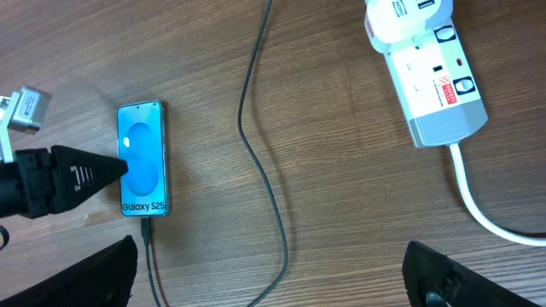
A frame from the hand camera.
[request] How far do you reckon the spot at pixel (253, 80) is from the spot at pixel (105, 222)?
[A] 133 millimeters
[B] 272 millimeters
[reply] [B] 272 millimeters
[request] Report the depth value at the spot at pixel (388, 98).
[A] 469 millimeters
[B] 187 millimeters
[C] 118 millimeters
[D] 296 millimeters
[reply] [D] 296 millimeters
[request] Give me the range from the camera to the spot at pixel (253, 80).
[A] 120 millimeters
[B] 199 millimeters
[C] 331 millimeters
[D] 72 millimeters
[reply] [C] 331 millimeters
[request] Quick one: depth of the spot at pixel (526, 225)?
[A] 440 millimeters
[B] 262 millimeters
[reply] [B] 262 millimeters
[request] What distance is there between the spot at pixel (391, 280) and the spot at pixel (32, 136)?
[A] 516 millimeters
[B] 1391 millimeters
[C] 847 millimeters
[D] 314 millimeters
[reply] [A] 516 millimeters
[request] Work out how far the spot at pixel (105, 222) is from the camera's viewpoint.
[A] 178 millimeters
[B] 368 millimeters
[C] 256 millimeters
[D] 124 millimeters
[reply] [B] 368 millimeters
